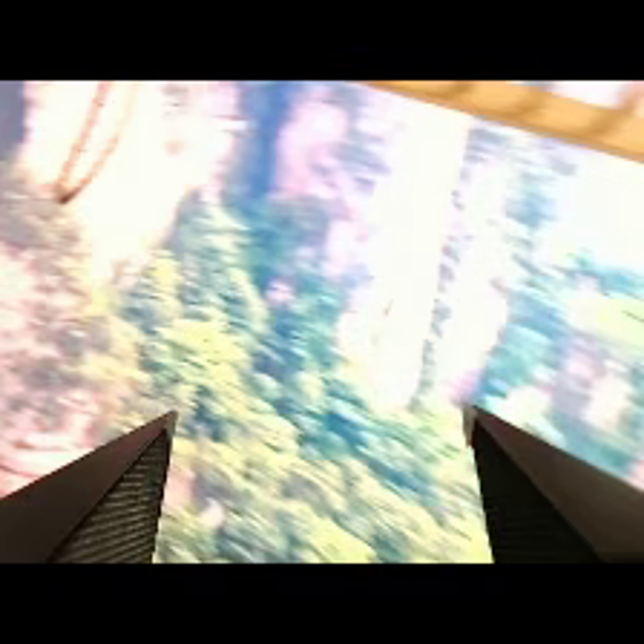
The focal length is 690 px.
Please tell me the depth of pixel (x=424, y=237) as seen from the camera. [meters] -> 0.386 meters
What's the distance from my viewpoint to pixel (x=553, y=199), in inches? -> 14.8 inches
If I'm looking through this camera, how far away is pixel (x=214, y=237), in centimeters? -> 40.2 centimeters
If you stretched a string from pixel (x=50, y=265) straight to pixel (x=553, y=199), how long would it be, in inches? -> 11.5 inches
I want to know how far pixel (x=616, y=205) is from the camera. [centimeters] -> 37.2 centimeters
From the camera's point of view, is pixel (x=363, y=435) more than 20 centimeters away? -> yes
